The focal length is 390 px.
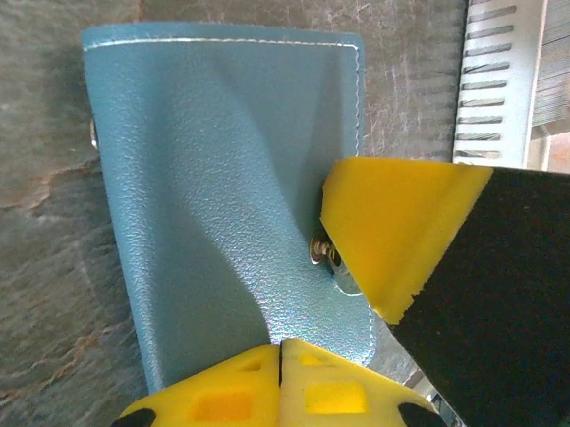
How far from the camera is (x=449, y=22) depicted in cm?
21.0

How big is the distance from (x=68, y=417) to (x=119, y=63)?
0.066 metres

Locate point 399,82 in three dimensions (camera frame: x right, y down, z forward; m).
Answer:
(0.050, -0.057, 0.169)

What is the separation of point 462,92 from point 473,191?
0.622 ft

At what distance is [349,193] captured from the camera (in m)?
0.090

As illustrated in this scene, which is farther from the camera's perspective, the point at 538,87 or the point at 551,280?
the point at 538,87

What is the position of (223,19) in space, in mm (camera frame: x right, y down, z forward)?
(-14, -46, 91)

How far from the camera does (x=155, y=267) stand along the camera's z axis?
0.071 metres

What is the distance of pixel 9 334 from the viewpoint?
0.063m

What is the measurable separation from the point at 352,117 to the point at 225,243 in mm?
48

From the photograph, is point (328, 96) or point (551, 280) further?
point (328, 96)

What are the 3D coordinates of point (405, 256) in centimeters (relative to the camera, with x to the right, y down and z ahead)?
(2.3, 0.8, 7.4)

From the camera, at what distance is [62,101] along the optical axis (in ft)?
0.217

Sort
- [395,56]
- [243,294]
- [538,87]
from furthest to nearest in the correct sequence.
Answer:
[538,87] > [395,56] > [243,294]

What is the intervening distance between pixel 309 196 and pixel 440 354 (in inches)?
1.77

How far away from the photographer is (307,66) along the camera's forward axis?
0.287ft

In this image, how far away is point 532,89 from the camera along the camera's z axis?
20.1 centimetres

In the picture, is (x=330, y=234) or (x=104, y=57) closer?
(x=104, y=57)

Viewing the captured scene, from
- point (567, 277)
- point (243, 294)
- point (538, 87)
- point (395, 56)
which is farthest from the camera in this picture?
point (538, 87)

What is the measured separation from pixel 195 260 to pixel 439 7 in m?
0.193

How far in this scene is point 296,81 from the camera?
0.086m

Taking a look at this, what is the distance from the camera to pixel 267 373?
0.241 feet
